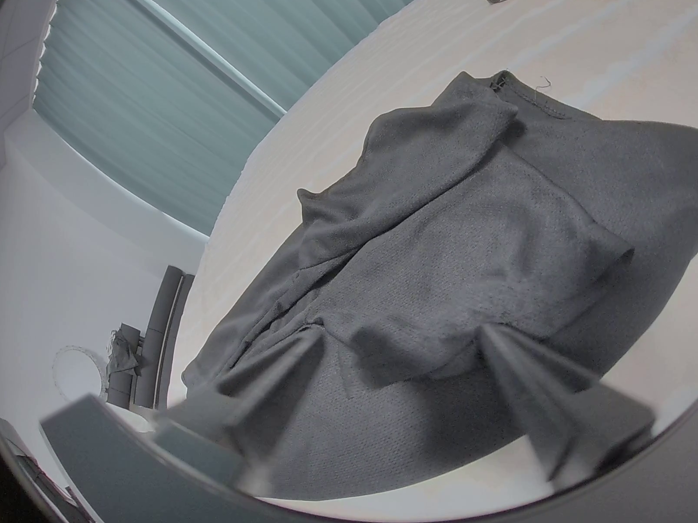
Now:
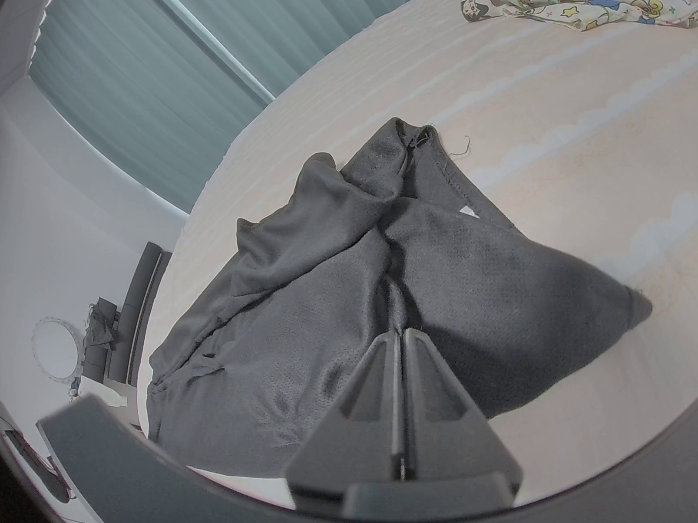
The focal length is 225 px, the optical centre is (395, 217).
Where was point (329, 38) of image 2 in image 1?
[334, 48]
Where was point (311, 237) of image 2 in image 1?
[414, 174]
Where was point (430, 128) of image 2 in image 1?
[506, 72]
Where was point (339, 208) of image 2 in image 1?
[448, 135]
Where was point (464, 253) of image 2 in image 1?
[593, 148]
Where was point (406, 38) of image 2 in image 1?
[428, 26]
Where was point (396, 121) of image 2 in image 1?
[466, 75]
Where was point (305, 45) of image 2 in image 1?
[311, 56]
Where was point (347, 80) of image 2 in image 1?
[376, 69]
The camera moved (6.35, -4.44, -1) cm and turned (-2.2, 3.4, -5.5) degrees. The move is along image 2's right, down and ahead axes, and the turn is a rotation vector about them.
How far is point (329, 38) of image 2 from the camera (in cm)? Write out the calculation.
In image 1: (334, 48)
Lens distortion: too large to triangulate
Estimated depth ≈ 114.5 cm
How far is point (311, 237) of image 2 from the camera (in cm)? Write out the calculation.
In image 1: (414, 174)
Lens distortion: small
Without the rotation = (414, 174) rotated by (2.2, -3.4, 5.5) degrees = (405, 167)
Shift in x = 405 - 311 = 94 px
Pixels from centre = 405 - 395 = 10 px
Depth = (focal length × move right - pixels from centre × move ahead) / shift = (225 × 6.35 - 10 × (-1)) / 94 = (1428.75 - (-10)) / 94 = 1438.75 / 94 = 15.3 cm
